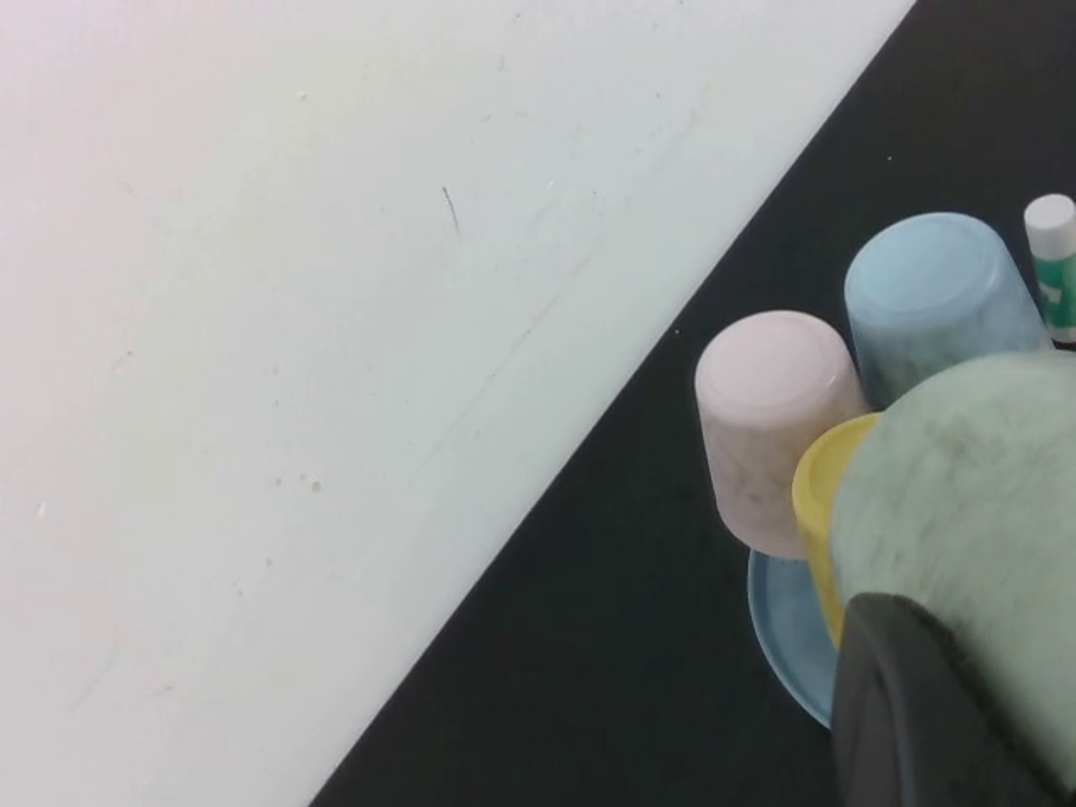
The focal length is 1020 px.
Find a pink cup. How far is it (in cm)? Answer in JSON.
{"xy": [775, 377], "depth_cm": 40.1}
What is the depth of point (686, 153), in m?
0.633
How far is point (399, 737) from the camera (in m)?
0.555
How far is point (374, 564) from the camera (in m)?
0.537
